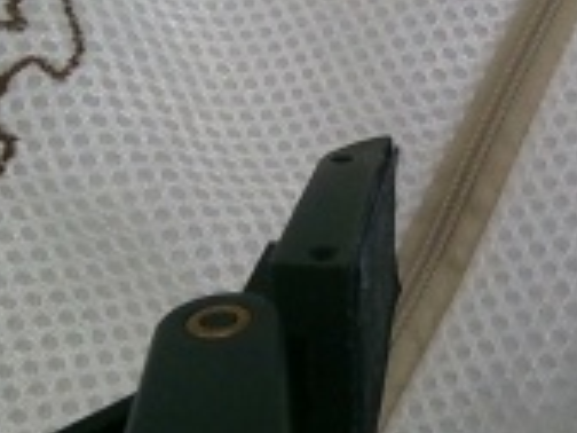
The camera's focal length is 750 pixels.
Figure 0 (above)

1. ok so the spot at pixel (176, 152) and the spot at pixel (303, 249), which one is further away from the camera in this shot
the spot at pixel (176, 152)
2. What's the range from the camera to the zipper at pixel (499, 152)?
0.133 metres
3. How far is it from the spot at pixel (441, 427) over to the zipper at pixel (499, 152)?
0.050 metres
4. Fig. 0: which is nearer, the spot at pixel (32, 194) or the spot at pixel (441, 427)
the spot at pixel (441, 427)
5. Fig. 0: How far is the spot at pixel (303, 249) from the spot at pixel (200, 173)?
0.075 metres
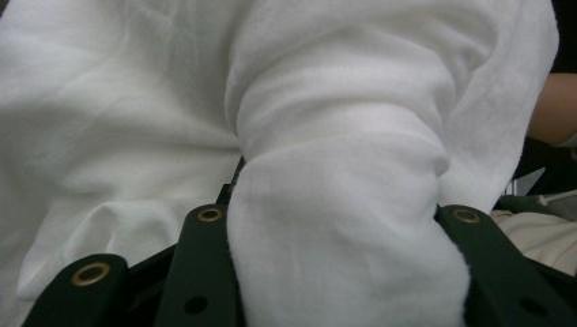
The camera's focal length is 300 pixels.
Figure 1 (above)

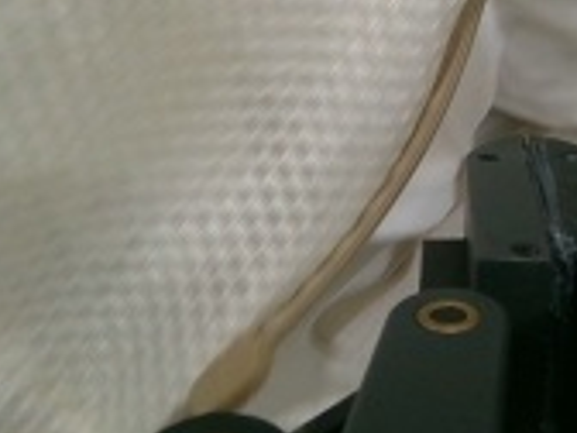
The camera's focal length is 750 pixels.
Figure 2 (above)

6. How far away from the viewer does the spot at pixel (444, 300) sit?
0.075 metres
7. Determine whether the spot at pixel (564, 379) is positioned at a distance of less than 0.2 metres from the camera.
yes
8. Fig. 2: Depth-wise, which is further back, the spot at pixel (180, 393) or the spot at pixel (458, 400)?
the spot at pixel (180, 393)
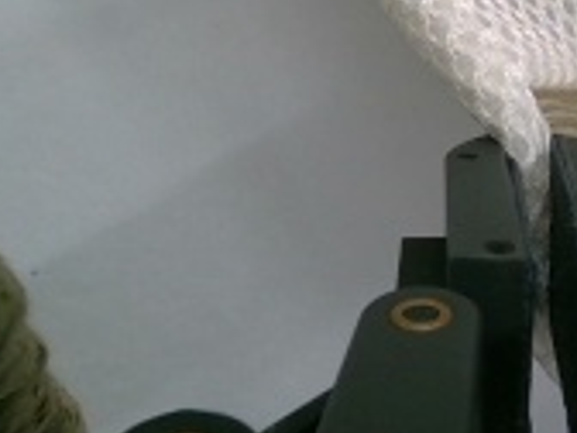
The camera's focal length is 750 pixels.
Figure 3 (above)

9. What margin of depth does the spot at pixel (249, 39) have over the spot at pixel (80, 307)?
0.031 metres
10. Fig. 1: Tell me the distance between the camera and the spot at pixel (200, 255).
0.072 metres
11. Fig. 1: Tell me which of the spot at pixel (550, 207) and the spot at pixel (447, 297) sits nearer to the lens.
the spot at pixel (447, 297)
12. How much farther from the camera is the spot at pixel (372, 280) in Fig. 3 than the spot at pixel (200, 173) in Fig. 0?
0.025 metres
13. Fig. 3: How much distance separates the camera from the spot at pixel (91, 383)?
0.162 metres
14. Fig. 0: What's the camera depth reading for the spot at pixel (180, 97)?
0.162 metres
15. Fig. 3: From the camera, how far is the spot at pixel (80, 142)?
0.183 metres
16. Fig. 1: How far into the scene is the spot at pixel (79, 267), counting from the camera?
0.066 metres
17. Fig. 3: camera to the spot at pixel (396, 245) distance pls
0.179 metres
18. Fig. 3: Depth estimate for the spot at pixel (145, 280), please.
0.171 metres
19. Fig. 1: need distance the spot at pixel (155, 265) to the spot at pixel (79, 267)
0.016 metres
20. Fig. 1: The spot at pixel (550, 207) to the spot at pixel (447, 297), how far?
0.512 metres
